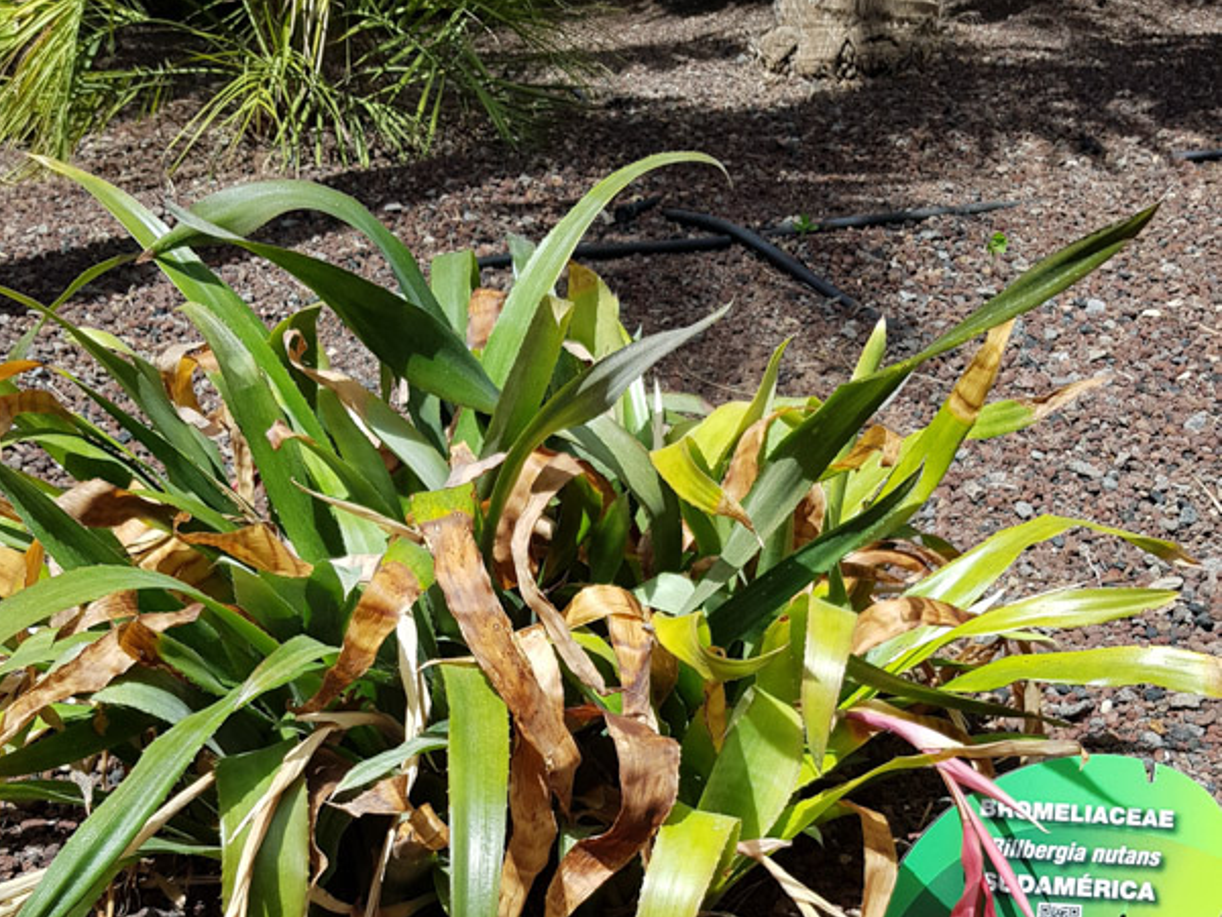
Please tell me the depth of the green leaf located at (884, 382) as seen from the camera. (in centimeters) 134.7 centimeters
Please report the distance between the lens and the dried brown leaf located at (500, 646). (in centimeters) 132.0 centimeters
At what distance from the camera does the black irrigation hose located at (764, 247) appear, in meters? 2.561 meters
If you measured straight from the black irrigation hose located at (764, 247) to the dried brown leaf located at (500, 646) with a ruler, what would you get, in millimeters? 1397 millimeters
